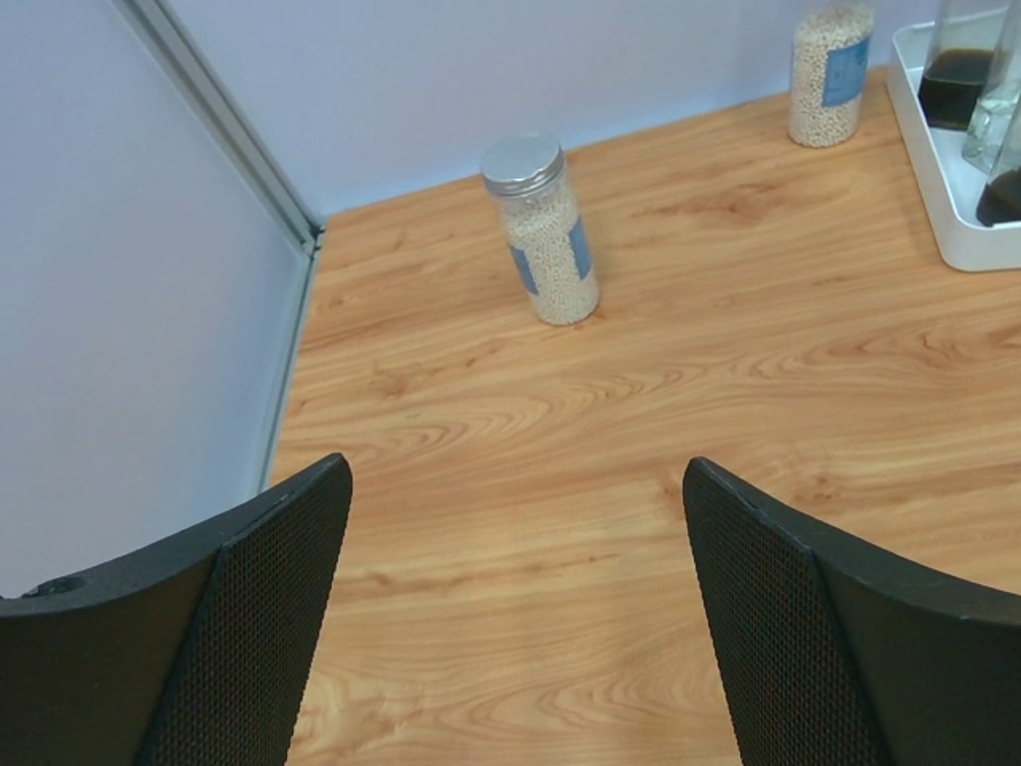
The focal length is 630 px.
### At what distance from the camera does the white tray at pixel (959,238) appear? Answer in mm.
approximately 430 millimetres

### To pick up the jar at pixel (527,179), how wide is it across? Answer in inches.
approximately 2.2 inches

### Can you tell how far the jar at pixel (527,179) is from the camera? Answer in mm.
approximately 414 millimetres

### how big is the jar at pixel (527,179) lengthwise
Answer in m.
approximately 0.155 metres

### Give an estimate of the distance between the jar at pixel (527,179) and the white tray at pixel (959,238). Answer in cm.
approximately 30.5 centimetres

